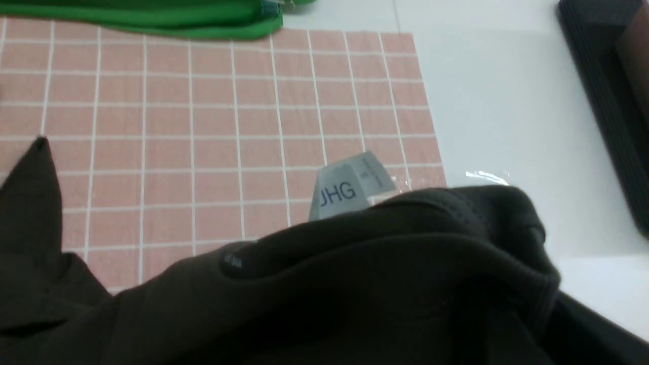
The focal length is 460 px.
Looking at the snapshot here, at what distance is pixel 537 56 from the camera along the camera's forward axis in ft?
2.107

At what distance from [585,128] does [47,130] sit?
2.088 ft

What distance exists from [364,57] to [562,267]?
34.2 cm

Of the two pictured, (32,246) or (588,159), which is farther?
(588,159)

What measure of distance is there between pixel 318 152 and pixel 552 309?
0.435 meters

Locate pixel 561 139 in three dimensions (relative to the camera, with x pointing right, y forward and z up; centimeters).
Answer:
(29.3, 59.4, 6.6)

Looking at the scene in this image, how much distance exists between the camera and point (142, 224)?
0.445 meters

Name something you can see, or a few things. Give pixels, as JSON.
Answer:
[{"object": "grey neck label", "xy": [350, 187]}]

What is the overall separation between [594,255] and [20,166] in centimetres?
61.8

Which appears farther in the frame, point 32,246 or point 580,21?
point 580,21

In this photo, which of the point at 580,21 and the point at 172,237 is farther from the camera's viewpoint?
the point at 580,21

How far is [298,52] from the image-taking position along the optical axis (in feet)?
1.841

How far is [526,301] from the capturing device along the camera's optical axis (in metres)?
0.094

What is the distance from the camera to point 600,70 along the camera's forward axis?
2.072ft

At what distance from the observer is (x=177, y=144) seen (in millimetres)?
484

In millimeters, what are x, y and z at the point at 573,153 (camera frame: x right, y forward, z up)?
(306, 590, 48)

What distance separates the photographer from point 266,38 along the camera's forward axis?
0.558m

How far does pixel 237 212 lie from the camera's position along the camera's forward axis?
470 millimetres
